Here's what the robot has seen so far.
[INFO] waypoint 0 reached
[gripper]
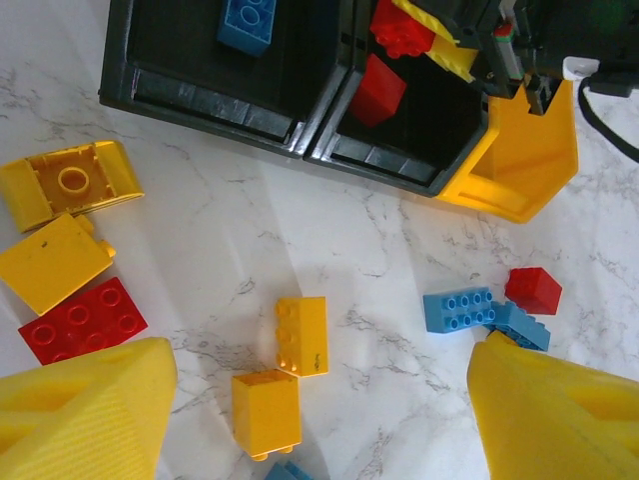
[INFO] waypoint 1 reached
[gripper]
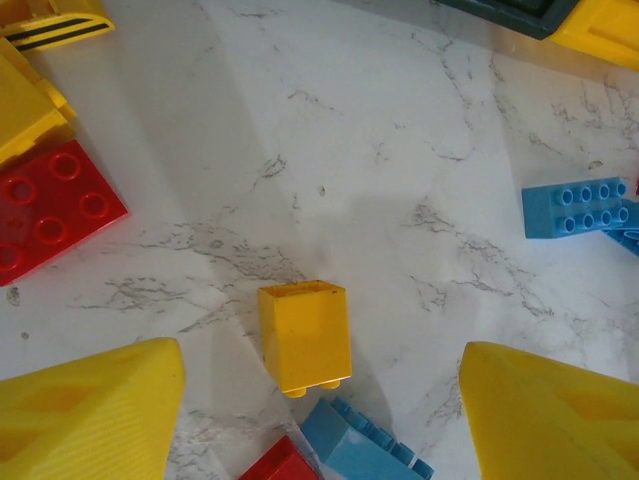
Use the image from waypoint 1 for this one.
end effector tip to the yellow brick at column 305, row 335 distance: 2.5 inches
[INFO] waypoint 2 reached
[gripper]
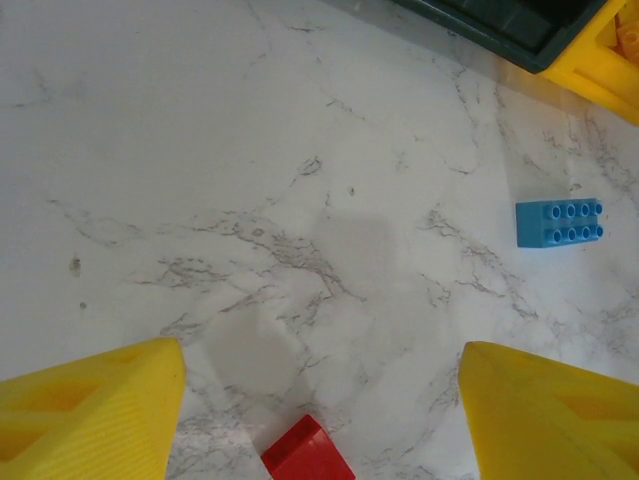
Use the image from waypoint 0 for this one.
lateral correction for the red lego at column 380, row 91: right 1.6 inches
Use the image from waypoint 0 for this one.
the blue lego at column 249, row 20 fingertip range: 9.5 inches
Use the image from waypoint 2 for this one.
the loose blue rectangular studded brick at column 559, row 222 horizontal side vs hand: right
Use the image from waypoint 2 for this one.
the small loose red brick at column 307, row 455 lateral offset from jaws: left 0.3 inches
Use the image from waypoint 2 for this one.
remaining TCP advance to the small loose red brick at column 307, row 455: 1.6 inches
